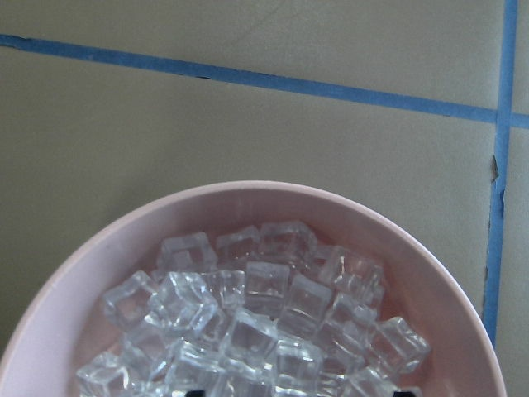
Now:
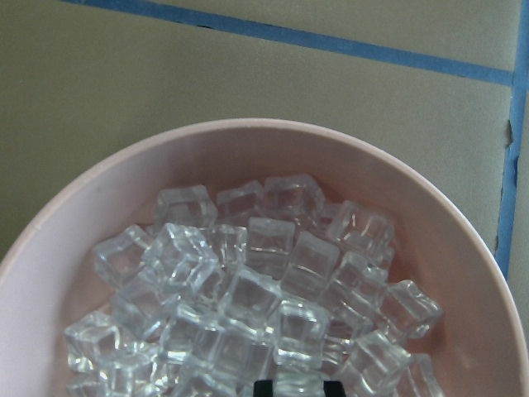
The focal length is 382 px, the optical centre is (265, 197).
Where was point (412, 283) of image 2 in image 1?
[401, 320]
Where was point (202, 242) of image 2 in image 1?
[202, 288]
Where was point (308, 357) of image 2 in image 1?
[304, 394]
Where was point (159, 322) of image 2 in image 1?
[165, 362]
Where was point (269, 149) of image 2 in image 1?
[263, 203]
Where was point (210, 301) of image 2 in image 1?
[211, 341]
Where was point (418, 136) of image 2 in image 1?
[407, 173]
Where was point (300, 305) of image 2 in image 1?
[296, 344]
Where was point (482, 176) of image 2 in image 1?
[470, 210]
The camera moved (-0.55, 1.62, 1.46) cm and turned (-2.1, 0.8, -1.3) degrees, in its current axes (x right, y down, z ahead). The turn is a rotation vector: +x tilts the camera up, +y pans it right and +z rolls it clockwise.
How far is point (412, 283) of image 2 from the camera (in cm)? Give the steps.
Match in image 1: (401, 320)
Lens distortion: small
With the camera's turn undone = (401, 320) rotated by (2.1, -0.8, 1.3) degrees = (391, 307)
Shift in y = 307 - 283 = 24 px
Pixels from centre = 307 - 197 = 110 px
Depth = (focal length * move down - pixels from centre * move ahead) / shift = (382 * 1.62 - 110 * 1.46) / 24 = (618.84 - 160.6) / 24 = 458.24 / 24 = 19.1 cm
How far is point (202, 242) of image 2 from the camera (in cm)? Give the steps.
Match in image 1: (202, 288)
Lens distortion: small
With the camera's turn undone = (202, 288) rotated by (2.1, -0.8, 1.3) degrees = (195, 272)
Shift in y = 272 - 242 = 30 px
Pixels from centre = 272 - 197 = 75 px
Depth = (focal length * move down - pixels from centre * move ahead) / shift = (382 * 1.62 - 75 * 1.46) / 30 = (618.84 - 109.5) / 30 = 509.34 / 30 = 17.0 cm
